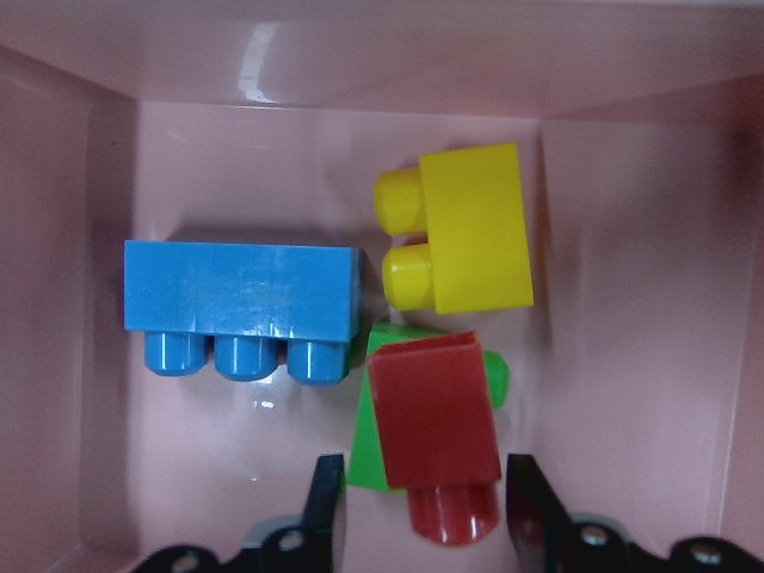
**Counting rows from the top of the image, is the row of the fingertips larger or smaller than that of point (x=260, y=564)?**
Smaller.

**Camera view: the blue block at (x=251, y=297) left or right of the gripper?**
left

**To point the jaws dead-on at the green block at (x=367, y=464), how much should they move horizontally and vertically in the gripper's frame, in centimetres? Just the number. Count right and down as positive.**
[-1.9, 2.1]

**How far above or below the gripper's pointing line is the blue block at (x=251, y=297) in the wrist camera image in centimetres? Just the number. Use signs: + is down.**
-4.6

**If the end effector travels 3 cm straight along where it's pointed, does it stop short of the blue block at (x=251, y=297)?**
Yes.

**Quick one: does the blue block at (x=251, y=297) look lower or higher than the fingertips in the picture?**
Higher.

